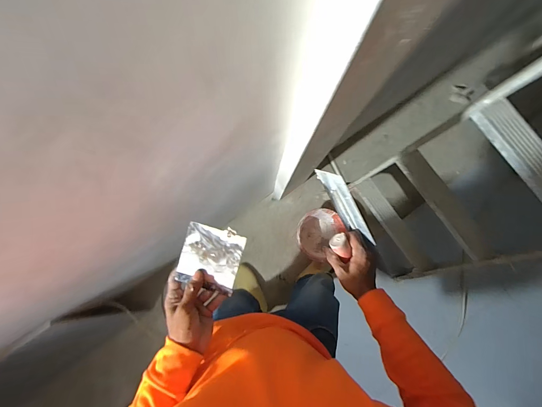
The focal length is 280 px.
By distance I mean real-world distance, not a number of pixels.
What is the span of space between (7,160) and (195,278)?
1.008 ft

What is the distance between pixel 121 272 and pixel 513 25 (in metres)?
1.901

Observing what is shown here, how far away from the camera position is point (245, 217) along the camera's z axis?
142.5 centimetres

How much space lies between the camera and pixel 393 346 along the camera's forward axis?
48.8 cm

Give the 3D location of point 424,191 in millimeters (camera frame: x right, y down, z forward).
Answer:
(529, -39, 964)

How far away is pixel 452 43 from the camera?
1.402m

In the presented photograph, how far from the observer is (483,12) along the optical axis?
1.282m

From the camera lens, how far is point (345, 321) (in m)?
1.257

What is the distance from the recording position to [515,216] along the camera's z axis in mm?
1336

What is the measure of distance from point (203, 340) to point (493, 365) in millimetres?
1688

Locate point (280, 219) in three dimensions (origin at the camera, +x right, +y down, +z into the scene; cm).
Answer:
(4.7, 8.2, 144.8)

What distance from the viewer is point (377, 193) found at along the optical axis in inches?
48.15

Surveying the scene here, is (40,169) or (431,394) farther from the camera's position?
(431,394)

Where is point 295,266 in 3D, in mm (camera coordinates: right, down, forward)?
(128, 326, 1435)

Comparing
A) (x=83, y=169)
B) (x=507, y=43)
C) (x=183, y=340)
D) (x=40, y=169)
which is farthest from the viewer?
(x=507, y=43)

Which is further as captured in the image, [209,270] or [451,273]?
[451,273]

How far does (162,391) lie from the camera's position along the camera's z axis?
39.7 centimetres

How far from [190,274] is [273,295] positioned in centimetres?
100.5

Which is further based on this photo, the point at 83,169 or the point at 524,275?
the point at 524,275

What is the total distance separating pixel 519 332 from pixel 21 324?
6.691 feet

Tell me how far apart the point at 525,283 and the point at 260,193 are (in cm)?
138.8

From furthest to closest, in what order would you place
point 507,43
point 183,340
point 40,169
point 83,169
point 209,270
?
point 507,43, point 209,270, point 183,340, point 83,169, point 40,169

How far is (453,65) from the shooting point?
1.486 meters
